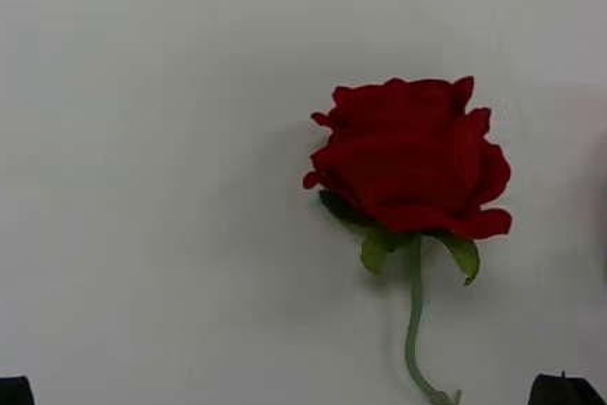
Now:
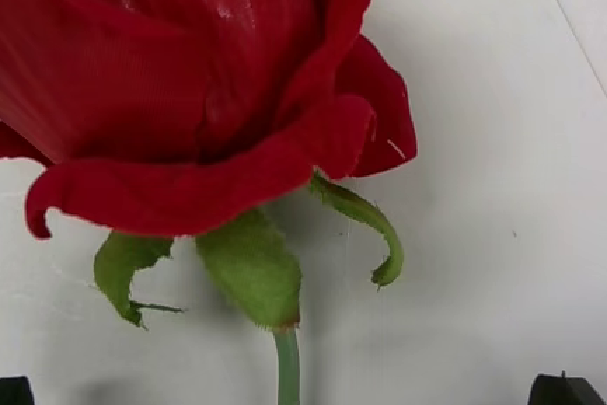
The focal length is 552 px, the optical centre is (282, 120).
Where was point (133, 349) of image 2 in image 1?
[336, 295]
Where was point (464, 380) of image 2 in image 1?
[475, 338]
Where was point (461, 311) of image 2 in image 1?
[478, 309]
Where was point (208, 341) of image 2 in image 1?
[370, 298]
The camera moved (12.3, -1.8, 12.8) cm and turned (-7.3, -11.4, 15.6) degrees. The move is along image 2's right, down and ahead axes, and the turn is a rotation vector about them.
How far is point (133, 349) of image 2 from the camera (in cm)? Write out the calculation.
In image 1: (336, 295)
Lens distortion: small
With the camera's turn undone = (336, 295) rotated by (7.3, 11.4, -15.6) degrees = (483, 191)
Parallax in x = 483 - 133 = 350 px
Pixels from centre = 483 - 282 = 201 px
Depth = (focal length * move right - pixels from centre * move ahead) / parallax = (552 * 12.3 - 201 * 12.8) / 350 = (6789.6 - 2572.8) / 350 = 4216.8 / 350 = 12.0 cm
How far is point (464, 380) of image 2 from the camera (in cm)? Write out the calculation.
In image 1: (475, 338)
Lens distortion: small
With the camera's turn undone = (475, 338) rotated by (7.3, 11.4, -15.6) degrees = (646, 201)
Parallax in x = 646 - 464 = 182 px
Pixels from centre = 646 - 282 = 364 px
Depth = (focal length * move right - pixels from centre * move ahead) / parallax = (552 * 12.3 - 364 * 12.8) / 182 = (6789.6 - 4659.2) / 182 = 2130.4 / 182 = 11.7 cm
